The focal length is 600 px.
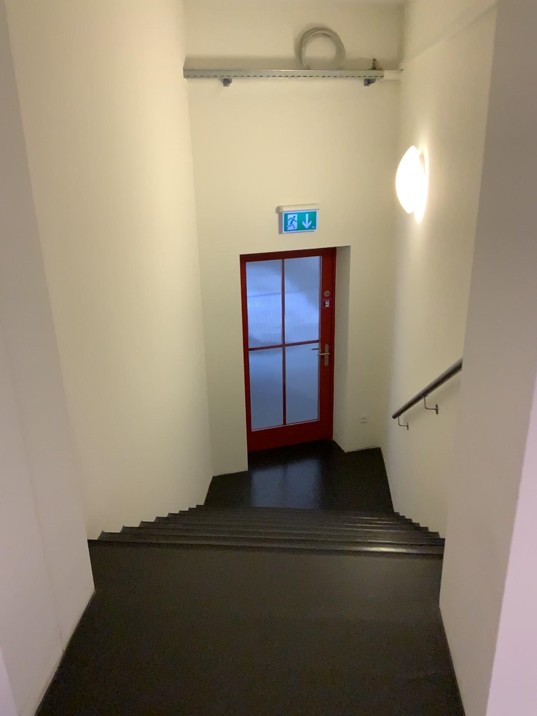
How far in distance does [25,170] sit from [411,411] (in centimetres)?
300

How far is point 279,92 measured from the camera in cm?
473

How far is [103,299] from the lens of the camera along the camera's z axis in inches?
108

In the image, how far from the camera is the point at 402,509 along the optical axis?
4387mm

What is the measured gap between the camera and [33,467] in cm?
170

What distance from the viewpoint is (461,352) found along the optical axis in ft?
6.97

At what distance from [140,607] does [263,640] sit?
459 mm

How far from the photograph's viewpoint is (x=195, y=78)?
14.6 ft

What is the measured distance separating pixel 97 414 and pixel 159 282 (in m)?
1.17

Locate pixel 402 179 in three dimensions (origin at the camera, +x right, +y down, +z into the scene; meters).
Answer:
(0.91, -1.15, 4.00)

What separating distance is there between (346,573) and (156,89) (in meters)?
2.93

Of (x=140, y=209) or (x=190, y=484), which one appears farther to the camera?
(x=190, y=484)

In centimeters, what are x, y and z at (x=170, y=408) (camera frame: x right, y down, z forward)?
(-63, 38, 389)

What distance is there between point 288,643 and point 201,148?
376 centimetres

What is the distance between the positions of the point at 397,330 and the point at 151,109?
2.47 meters

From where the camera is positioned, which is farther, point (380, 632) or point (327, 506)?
point (327, 506)

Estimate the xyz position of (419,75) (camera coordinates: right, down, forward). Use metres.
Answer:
(1.00, -1.81, 3.92)

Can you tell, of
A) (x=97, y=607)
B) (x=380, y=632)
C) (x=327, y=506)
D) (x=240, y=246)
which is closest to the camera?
(x=380, y=632)

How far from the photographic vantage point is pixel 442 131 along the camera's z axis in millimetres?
3152

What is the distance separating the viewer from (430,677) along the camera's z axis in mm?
1795

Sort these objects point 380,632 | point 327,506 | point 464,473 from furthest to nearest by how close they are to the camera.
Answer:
point 327,506, point 380,632, point 464,473

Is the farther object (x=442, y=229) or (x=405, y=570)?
(x=442, y=229)

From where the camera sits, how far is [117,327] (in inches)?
116
